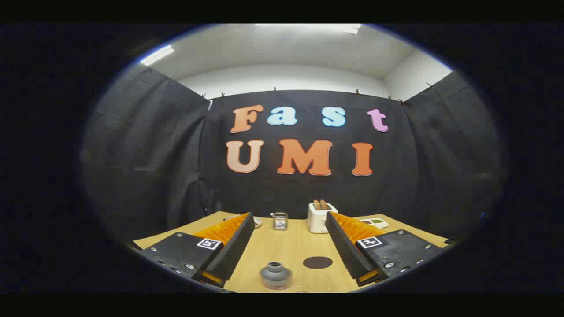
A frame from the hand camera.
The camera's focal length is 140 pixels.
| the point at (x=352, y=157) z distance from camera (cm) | 98 |
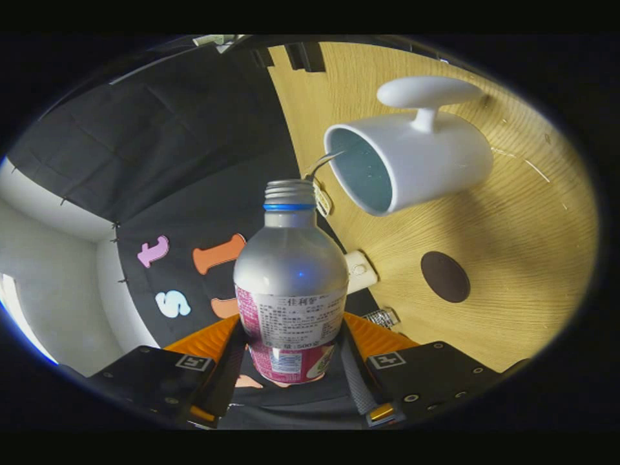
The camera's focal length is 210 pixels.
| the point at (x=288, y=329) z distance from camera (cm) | 9 |
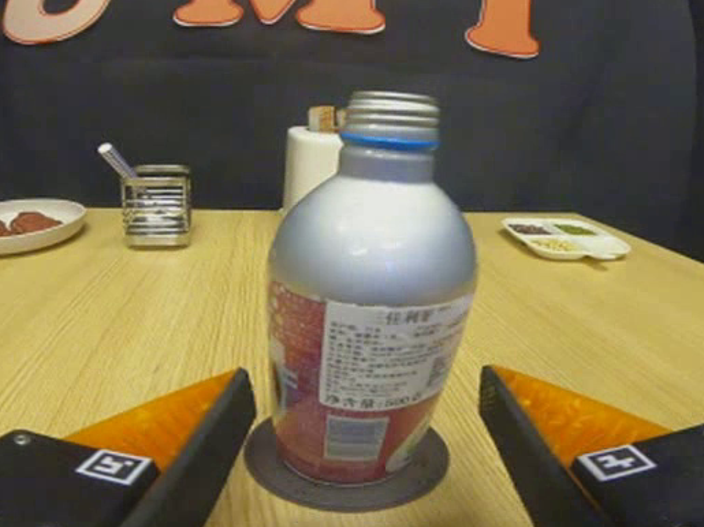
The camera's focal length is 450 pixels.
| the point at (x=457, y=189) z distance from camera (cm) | 90 |
